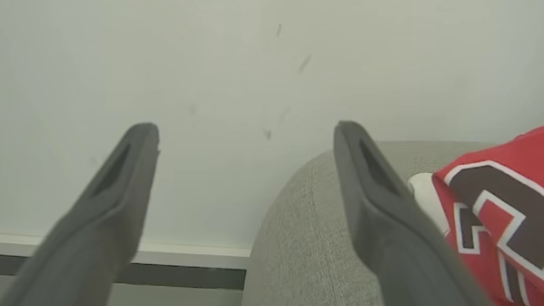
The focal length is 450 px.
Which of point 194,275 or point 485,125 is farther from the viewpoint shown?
point 194,275

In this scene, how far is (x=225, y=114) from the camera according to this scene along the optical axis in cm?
49.7

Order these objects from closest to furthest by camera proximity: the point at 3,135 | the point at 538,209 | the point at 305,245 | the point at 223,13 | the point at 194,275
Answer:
the point at 538,209 → the point at 305,245 → the point at 223,13 → the point at 3,135 → the point at 194,275

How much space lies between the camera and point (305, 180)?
1.148ft

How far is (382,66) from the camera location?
1.558ft

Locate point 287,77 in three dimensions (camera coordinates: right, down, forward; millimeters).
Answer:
(17, -82, 477)

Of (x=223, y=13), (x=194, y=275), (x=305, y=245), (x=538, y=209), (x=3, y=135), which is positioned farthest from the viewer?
(x=194, y=275)

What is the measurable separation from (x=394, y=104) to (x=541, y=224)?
344mm

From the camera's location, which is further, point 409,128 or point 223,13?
point 409,128

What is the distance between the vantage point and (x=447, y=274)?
7.0 centimetres

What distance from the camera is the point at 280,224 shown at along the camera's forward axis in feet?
1.11

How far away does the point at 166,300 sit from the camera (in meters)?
0.60

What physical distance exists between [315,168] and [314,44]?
0.16 meters

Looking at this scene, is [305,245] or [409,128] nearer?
[305,245]

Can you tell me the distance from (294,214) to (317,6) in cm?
22.5

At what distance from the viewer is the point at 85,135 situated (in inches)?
19.80

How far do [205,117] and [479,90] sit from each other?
0.31 m

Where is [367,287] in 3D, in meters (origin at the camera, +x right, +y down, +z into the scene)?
(0.051, 0.073, 0.245)

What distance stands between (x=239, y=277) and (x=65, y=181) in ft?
0.84

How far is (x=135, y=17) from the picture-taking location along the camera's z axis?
1.439ft

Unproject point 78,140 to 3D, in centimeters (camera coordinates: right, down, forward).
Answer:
(-22.5, -1.5, 50.6)

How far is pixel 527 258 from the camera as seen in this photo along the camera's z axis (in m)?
0.17

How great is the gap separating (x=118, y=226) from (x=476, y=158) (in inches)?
6.08
